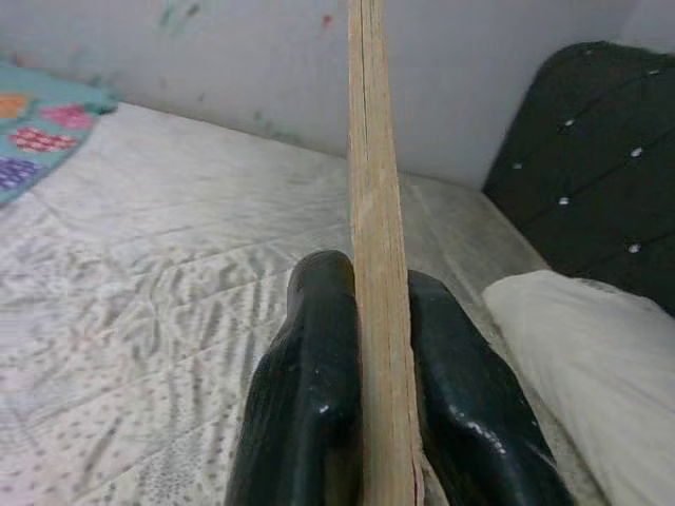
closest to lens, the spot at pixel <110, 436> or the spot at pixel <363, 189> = spot at pixel <363, 189>
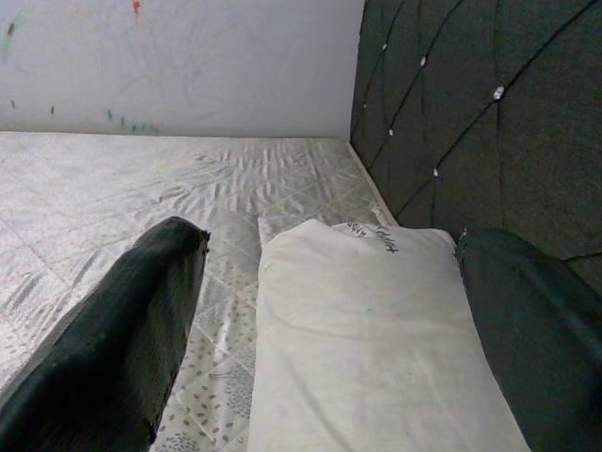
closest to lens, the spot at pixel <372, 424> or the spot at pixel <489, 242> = spot at pixel <489, 242>
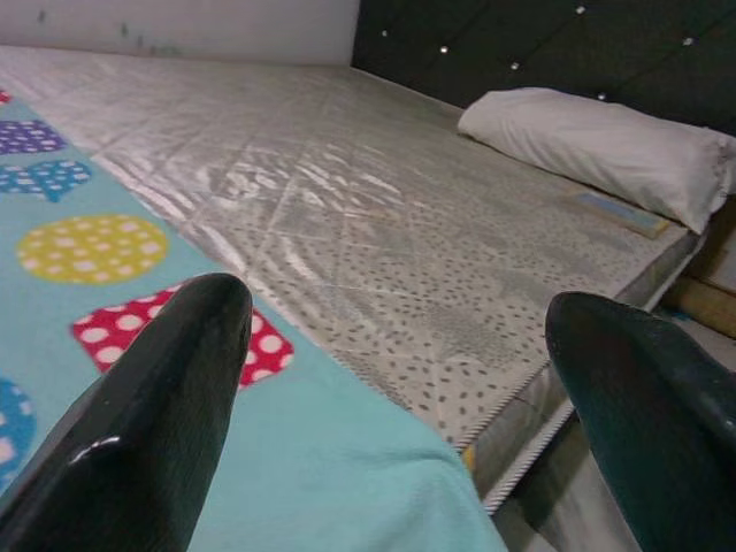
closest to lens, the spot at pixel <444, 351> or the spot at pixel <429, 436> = spot at pixel <429, 436>
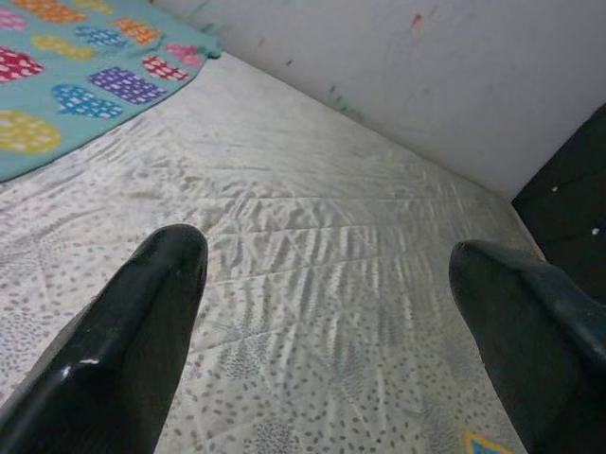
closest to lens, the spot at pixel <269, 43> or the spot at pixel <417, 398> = spot at pixel <417, 398>
